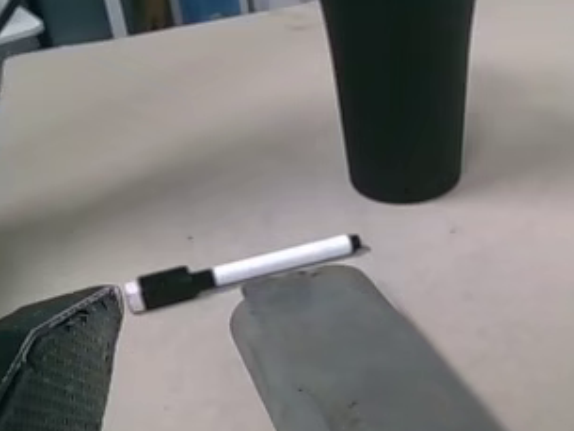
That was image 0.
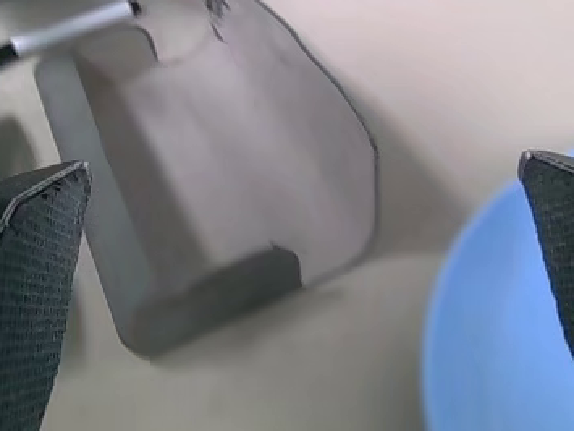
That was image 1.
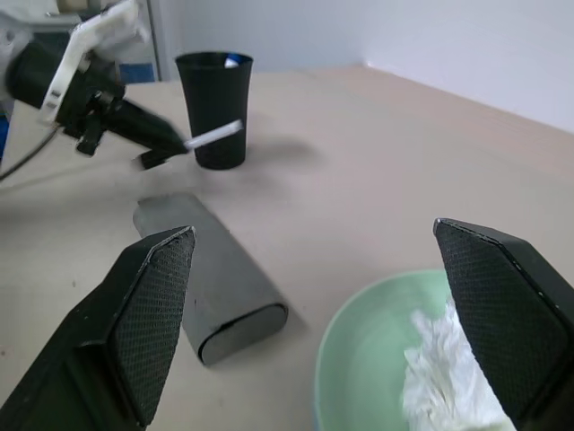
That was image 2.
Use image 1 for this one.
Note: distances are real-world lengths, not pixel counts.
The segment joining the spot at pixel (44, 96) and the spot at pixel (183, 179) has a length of 8 centimetres.
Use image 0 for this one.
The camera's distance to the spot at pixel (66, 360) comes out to 8 centimetres.
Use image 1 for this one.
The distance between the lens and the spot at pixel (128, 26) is 32 centimetres.
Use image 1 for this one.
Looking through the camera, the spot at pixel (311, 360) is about 20 centimetres away.
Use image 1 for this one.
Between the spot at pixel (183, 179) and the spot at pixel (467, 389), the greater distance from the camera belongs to the spot at pixel (183, 179).
